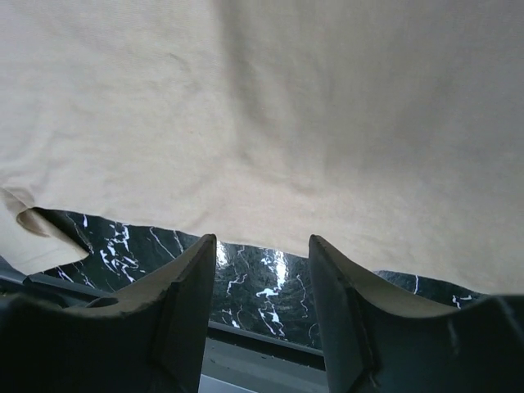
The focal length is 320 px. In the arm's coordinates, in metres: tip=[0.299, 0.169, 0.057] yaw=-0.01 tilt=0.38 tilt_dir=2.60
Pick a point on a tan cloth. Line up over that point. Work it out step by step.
Tan cloth: at (270, 123)
Spot straight below the gripper: (290, 181)
Offset right in the image ≈ -0.011 m
Offset up in the image ≈ 0.035 m
Image right, in the arm's axes = (cos(yaw), sin(yaw)) = (cos(-0.01), sin(-0.01)) = (1.000, -0.010)
Image up, in the arm's axes = (-sin(yaw), cos(yaw)) = (0.010, 1.000)
Move = offset right · image right + offset up · image up = -0.011 · (1.000, -0.010) + 0.035 · (0.010, 1.000) = (-0.011, 0.035) m
Goal = tip + move = (0.299, 0.169) + (-0.011, 0.035) = (0.288, 0.204) m
Distance to move = √((-0.011)² + 0.035²) = 0.037 m
Already lined up (within 0.02 m)? 0.037 ≥ 0.02, so no
